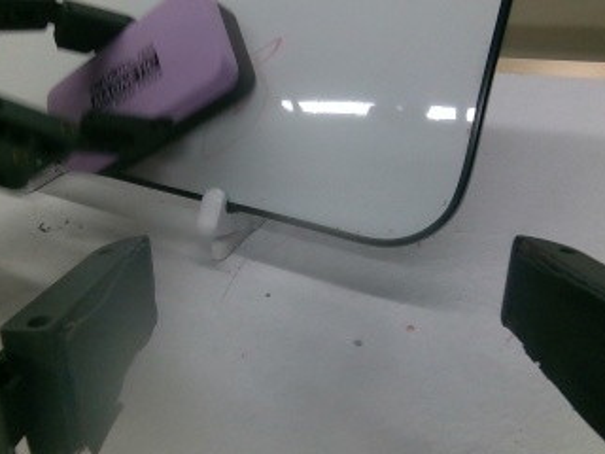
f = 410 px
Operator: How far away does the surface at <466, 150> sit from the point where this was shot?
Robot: 6in.
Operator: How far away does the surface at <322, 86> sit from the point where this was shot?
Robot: 7in.
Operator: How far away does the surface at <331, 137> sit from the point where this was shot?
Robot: 7in.
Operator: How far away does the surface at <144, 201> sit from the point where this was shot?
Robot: 10in.
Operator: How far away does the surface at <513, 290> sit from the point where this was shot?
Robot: 4in.
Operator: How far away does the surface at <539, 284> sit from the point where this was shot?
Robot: 3in.
